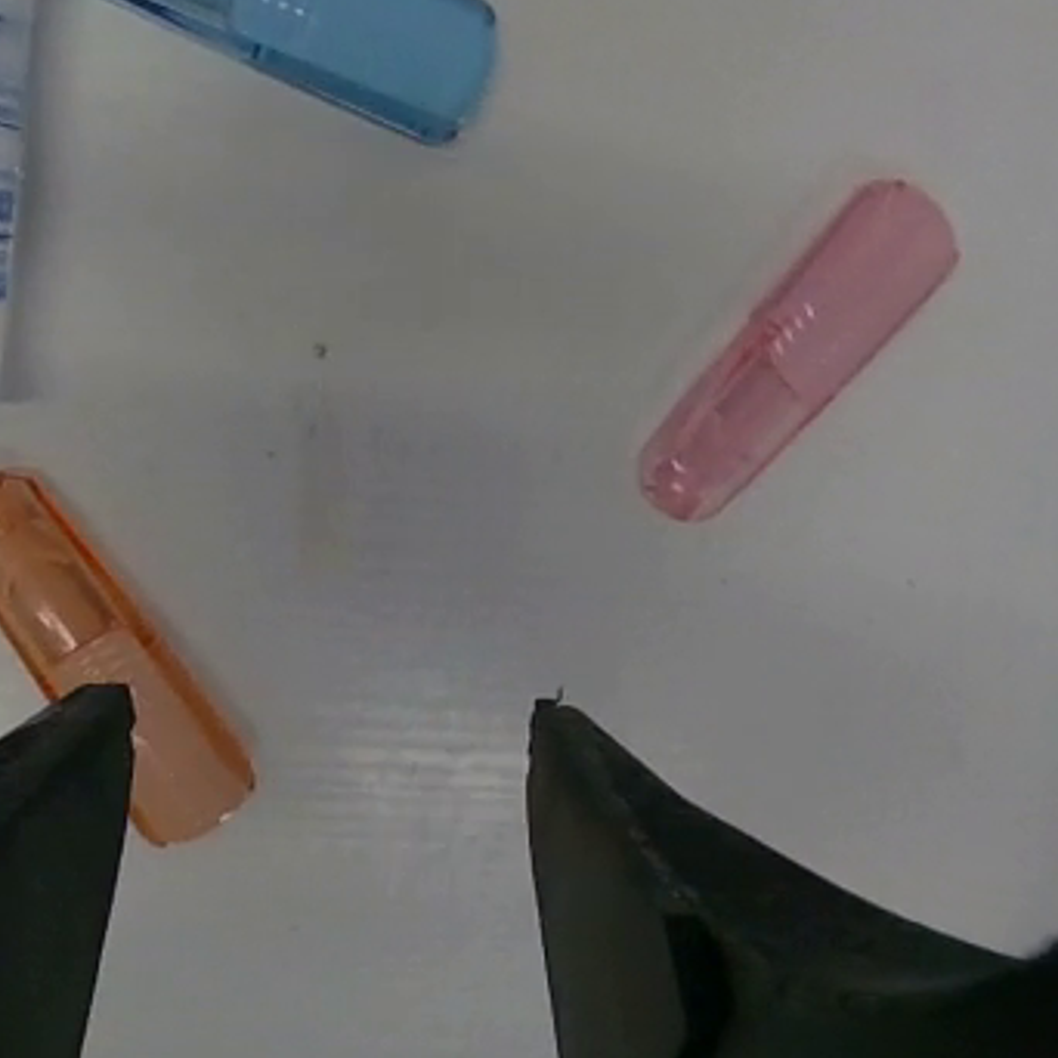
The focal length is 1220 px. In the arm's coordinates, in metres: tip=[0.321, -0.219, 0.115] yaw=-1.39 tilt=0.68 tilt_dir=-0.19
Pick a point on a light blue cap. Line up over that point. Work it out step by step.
Light blue cap: pixel (270, 29)
Spot straight below the gripper: (197, 538)
Gap right in the image: about 0.013 m
Gap up in the image: about 0.094 m
Image right, in the arm's axes = (cos(yaw), sin(yaw)) = (cos(-1.39), sin(-1.39)) = (0.180, -0.984)
Image up, in the arm's axes = (-sin(yaw), cos(yaw)) = (0.984, 0.180)
Move = gap right * image right + gap up * image up = 0.013 * (0.180, -0.984) + 0.094 * (0.984, 0.180) = (0.095, 0.004) m
Target = tip + move = (0.321, -0.219) + (0.095, 0.004) = (0.416, -0.215) m
Distance to move = sqrt(0.095^2 + 0.004^2) = 0.095 m
Lined up to begin with (within 0.02 m)? 0.095 >= 0.02, so no
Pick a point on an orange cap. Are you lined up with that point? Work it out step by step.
Orange cap: pixel (97, 654)
Spot straight below the gripper: (197, 538)
Gap right in the image: about -0.021 m
Gap up in the image: about -0.020 m
Image right, in the arm's axes = (cos(yaw), sin(yaw)) = (cos(-1.39), sin(-1.39)) = (0.180, -0.984)
Image up, in the arm's axes = (-sin(yaw), cos(yaw)) = (0.984, 0.180)
Move = gap right * image right + gap up * image up = -0.021 * (0.180, -0.984) + (-0.020) * (0.984, 0.180) = (-0.023, 0.017) m
Target = tip + move = (0.321, -0.219) + (-0.023, 0.017) = (0.298, -0.202) m
Distance to move = sqrt((-0.023)^2 + 0.017^2) = 0.029 m
Lined up (within 0.02 m)? 0.029 >= 0.02, so no
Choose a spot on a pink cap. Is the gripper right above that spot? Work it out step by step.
Pink cap: pixel (802, 348)
Spot straight below the gripper: (197, 538)
Gap right in the image: about 0.127 m
Gap up in the image: about 0.039 m
Image right, in the arm's axes = (cos(yaw), sin(yaw)) = (cos(-1.39), sin(-1.39)) = (0.180, -0.984)
Image up, in the arm's axes = (-sin(yaw), cos(yaw)) = (0.984, 0.180)
Move = gap right * image right + gap up * image up = 0.127 * (0.180, -0.984) + 0.039 * (0.984, 0.180) = (0.061, -0.118) m
Target = tip + move = (0.321, -0.219) + (0.061, -0.118) = (0.382, -0.337) m
Distance to move = sqrt(0.061^2 + (-0.118)^2) = 0.133 m
Lined up (within 0.02 m)? 0.133 >= 0.02, so no
